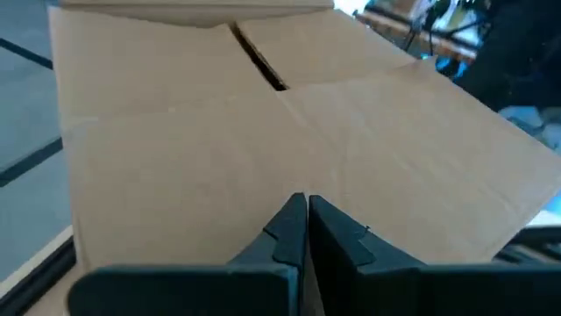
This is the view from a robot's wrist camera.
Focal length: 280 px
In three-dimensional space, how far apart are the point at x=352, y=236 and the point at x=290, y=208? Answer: about 2.5 centimetres
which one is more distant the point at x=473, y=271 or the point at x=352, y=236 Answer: the point at x=352, y=236
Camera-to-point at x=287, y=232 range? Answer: about 7.3 centimetres
